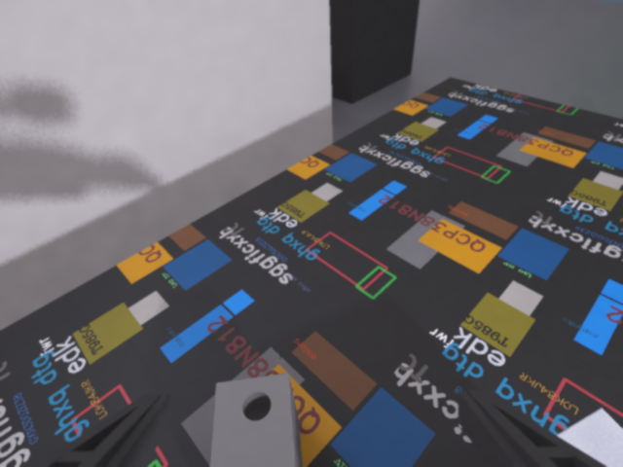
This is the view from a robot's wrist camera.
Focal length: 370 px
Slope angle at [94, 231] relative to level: 90°
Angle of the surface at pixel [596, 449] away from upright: 90°
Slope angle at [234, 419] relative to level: 0°
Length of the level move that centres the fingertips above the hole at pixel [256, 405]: 4 cm
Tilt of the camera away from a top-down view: 47°
